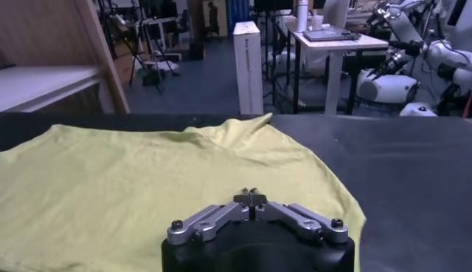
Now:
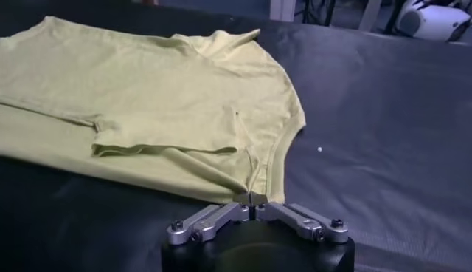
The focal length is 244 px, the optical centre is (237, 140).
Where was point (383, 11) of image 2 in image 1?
[343, 83]
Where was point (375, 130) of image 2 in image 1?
[394, 254]
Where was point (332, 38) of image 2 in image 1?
[304, 126]
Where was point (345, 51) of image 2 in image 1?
[322, 139]
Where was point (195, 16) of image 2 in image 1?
[154, 119]
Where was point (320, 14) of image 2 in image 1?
[287, 92]
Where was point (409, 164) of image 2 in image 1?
out of view
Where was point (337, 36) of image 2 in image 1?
[309, 123]
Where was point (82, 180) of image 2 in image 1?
out of view
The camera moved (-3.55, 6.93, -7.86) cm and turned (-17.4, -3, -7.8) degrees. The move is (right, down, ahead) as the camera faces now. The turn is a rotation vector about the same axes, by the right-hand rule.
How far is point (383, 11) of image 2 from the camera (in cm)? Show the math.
Match in image 1: (343, 83)
Lens distortion: small
With the camera's turn undone = (343, 83) rotated by (17.4, 3, 7.8) degrees = (386, 13)
Shift in x = 386 - 383 = 3 px, too small to triangulate
Depth ≈ 269.8 cm
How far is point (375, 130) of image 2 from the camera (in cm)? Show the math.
Match in image 1: (394, 254)
Lens distortion: small
With the camera's turn undone = (394, 254) rotated by (17.4, 3, 7.8) degrees = (385, 194)
Shift in y = 194 - 130 = 64 px
Pixels from centre = 194 - 140 = 54 px
Depth = (focal length × move down - pixels from centre × move ahead) / shift = (244 × 6.93 - 54 × (-7.86)) / 64 = (1690.92 - (-424.44)) / 64 = 2115.36 / 64 = 33.1 cm
